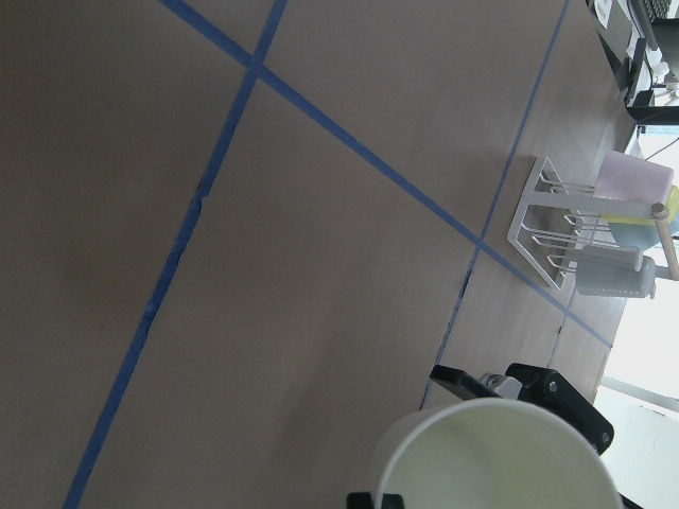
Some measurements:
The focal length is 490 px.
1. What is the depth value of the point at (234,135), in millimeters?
Roughly 353 millimeters
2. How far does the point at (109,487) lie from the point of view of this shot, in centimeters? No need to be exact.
Roughly 34 centimeters
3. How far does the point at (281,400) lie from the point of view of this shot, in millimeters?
Roughly 442 millimeters
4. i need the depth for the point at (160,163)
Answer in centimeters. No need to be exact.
Roughly 32 centimeters
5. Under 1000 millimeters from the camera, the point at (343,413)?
Yes
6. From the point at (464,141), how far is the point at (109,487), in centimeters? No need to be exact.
Roughly 48 centimeters
